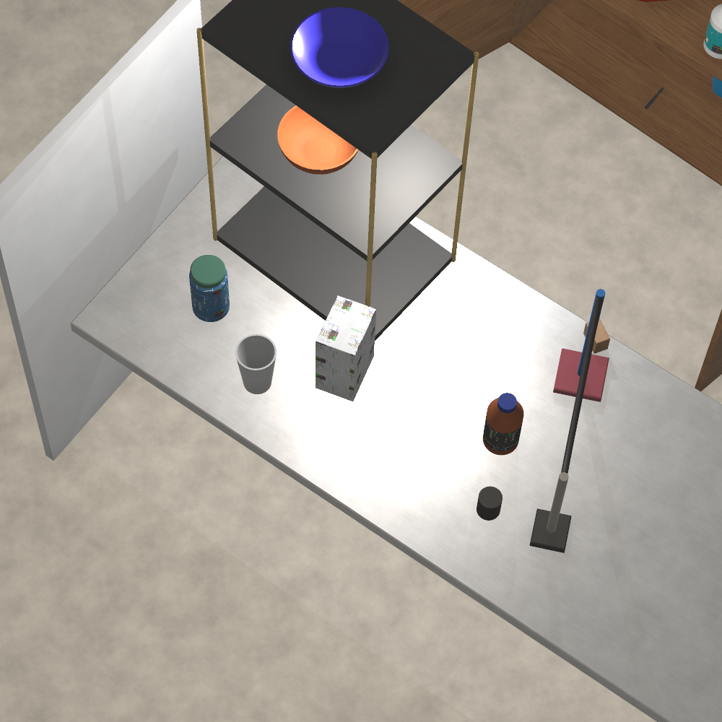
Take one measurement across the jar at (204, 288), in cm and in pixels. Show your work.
Real size ~ 6.0 cm
Edge pixels: (190, 289), (227, 287)
Size in pixels = sqrt((227 - 190)**2 + (289 - 287)**2) = 37 px
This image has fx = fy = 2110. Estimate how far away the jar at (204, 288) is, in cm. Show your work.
Depth = focal length * real size / size in pixels = 2110 * 6.0 / 37 = 342.2 cm
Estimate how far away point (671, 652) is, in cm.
330.0
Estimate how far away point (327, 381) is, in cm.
347.0
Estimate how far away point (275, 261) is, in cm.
360.3
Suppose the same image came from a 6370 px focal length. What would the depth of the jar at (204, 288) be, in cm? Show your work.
Depth = focal length * real size / size in pixels = 6370 * 6.0 / 37 = 1033.0 cm
